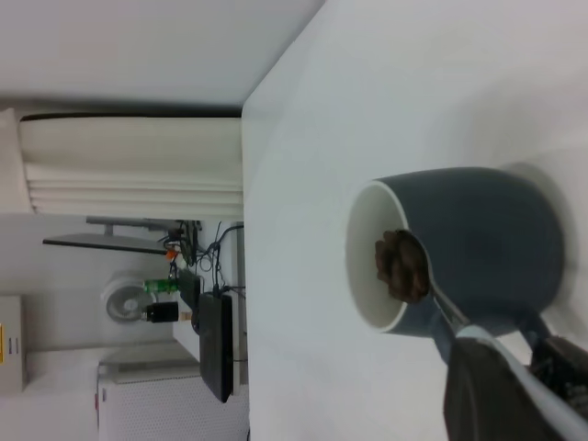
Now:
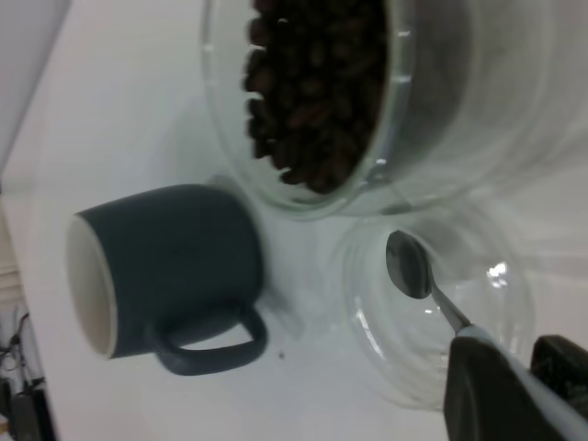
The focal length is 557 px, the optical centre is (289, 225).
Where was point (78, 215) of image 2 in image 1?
[380, 181]
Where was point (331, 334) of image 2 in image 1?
out of view
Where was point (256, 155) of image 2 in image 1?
out of view
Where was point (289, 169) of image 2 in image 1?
out of view
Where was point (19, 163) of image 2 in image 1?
[269, 93]
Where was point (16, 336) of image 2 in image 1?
[217, 244]
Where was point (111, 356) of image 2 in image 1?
[387, 331]
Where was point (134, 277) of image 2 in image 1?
[435, 262]
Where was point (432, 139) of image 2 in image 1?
out of view
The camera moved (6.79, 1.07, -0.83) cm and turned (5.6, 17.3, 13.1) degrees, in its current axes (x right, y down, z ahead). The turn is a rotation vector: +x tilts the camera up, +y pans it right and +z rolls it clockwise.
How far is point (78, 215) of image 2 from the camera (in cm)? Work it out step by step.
In image 1: (380, 181)
Lens distortion: small
Corrected for the turn = (380, 181) rotated by (-5.6, -17.3, -13.1) degrees = (206, 235)
Disparity in x = 206 − 78 = 128 px
Pixels from centre = 206 − 289 = -83 px
Depth = (focal length × move right − pixels from centre × move ahead) ÷ disparity = (557 × 6.79 − (-83) × (-0.83)) ÷ 128 = (3782.03 − 68.89) ÷ 128 = 3713.14 ÷ 128 = 29.0 cm
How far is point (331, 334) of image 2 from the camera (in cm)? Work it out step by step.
In image 1: out of view, so can't triangulate
Depth by eye ≈ 28.4 cm
